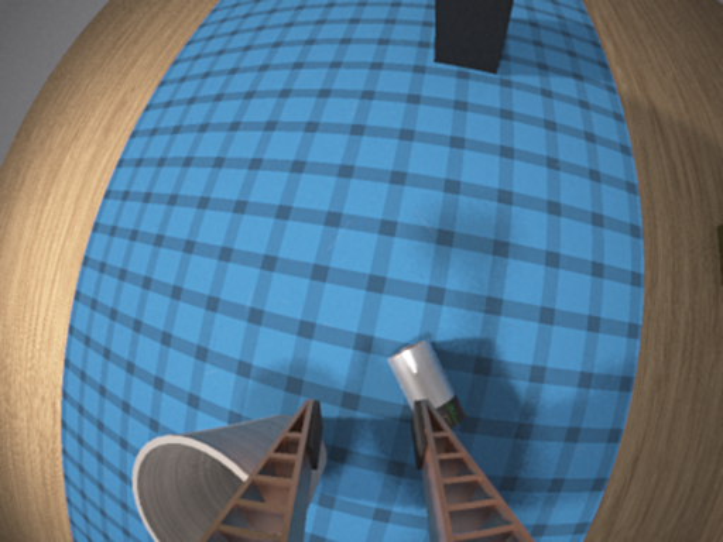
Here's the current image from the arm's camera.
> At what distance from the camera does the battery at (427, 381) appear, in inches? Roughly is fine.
6 in
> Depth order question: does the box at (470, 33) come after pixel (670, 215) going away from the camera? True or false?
False
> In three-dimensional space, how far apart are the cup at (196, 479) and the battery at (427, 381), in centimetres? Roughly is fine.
14 cm
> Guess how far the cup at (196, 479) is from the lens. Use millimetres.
128 mm
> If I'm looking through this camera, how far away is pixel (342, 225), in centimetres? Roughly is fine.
21 cm
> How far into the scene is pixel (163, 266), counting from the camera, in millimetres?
229 mm
